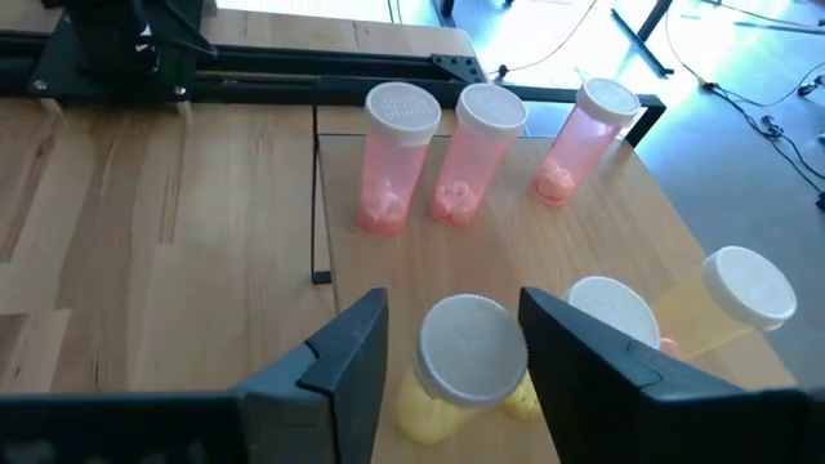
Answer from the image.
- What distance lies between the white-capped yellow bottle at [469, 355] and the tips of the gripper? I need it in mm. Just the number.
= 20
